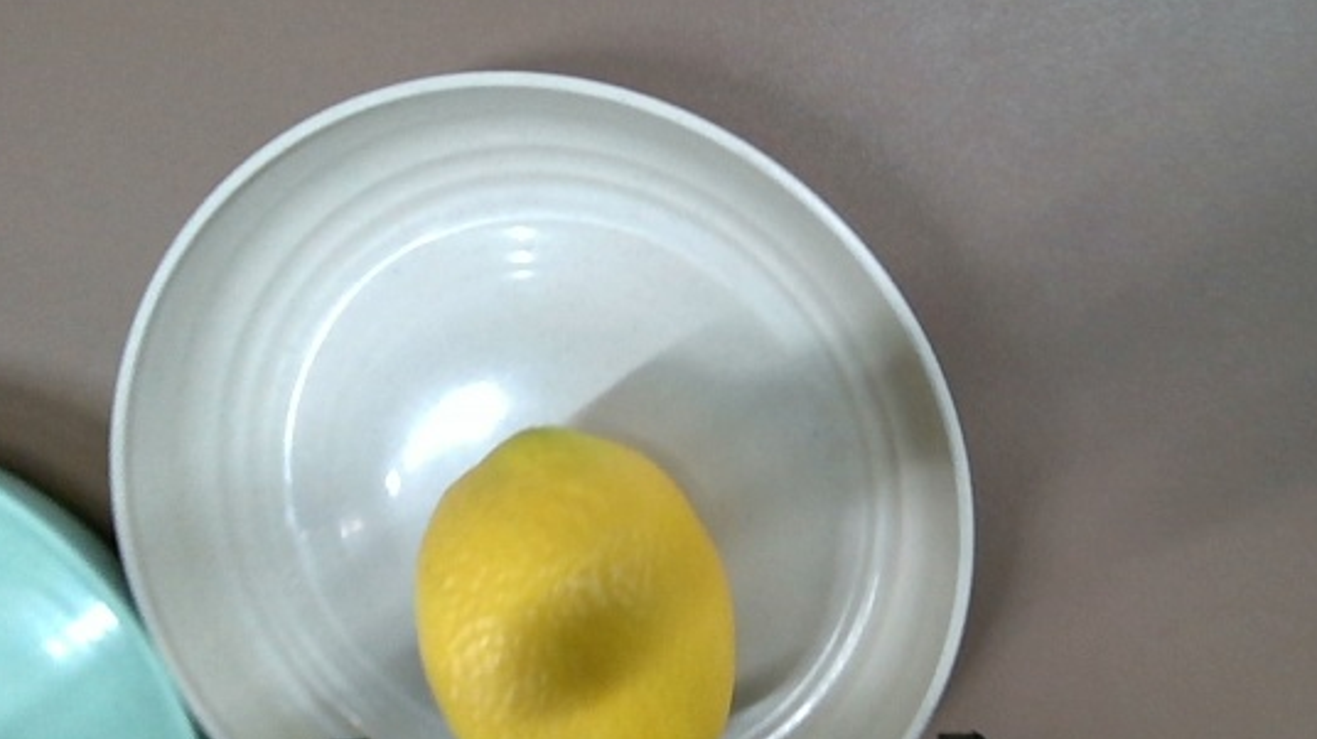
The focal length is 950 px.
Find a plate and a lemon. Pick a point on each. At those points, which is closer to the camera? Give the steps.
Plate: at (465, 259), depth ≈ 21.5 cm
Lemon: at (576, 627), depth ≈ 17.0 cm
Depths: 17.0 < 21.5
Answer: lemon
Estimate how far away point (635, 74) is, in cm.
20.8
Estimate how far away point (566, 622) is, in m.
0.17
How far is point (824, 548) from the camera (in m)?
0.21
